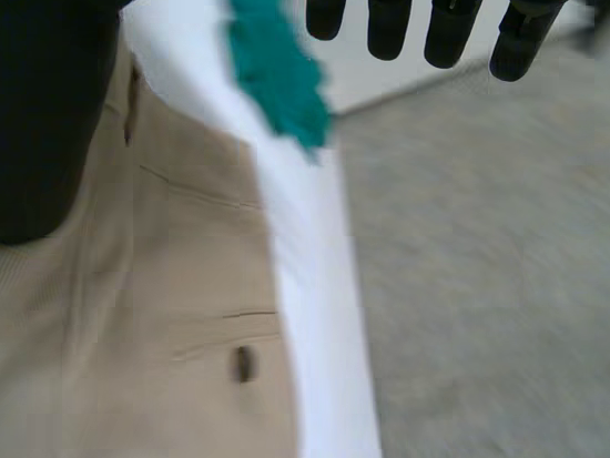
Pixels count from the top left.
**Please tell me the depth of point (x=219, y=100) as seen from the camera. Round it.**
43 cm

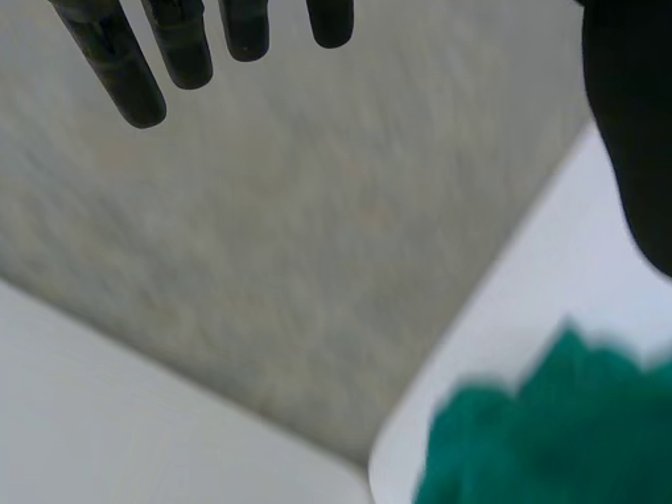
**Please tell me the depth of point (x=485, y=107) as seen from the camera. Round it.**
55 cm

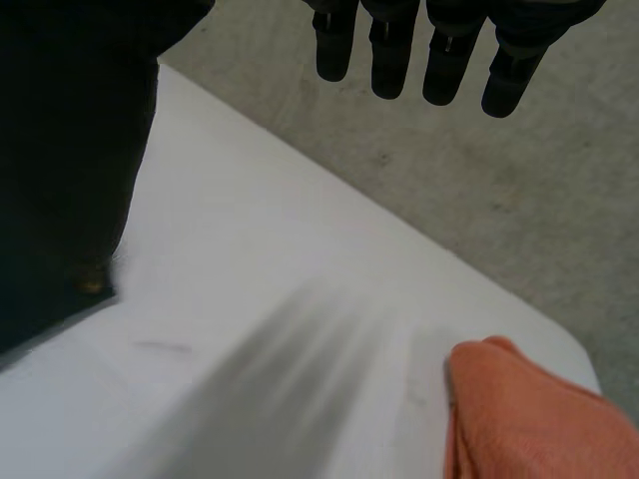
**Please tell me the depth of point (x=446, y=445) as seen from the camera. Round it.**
31 cm

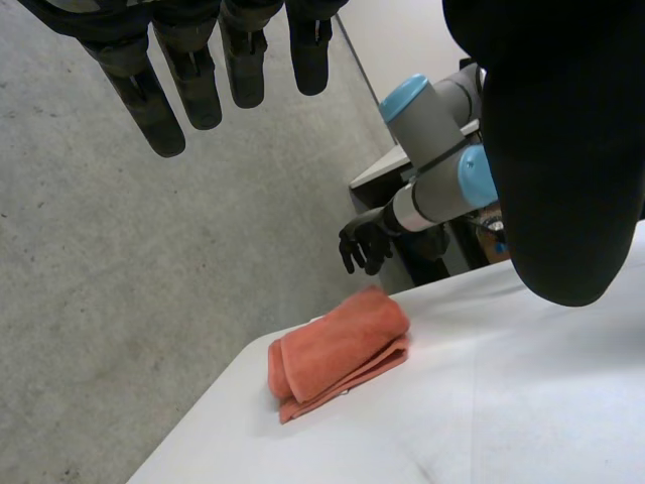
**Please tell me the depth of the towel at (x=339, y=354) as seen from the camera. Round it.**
58 cm

